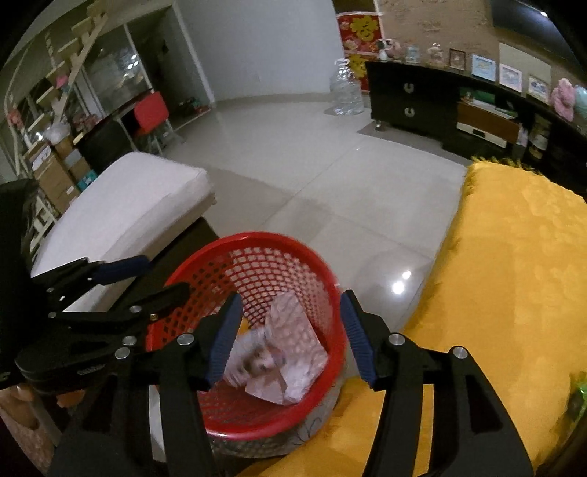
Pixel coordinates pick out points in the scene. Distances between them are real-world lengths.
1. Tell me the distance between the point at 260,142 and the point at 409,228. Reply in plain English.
That's roughly 114.4 cm.
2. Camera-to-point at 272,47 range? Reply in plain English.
It's about 159.1 cm away.
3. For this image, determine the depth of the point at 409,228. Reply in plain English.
Close to 68.9 cm.
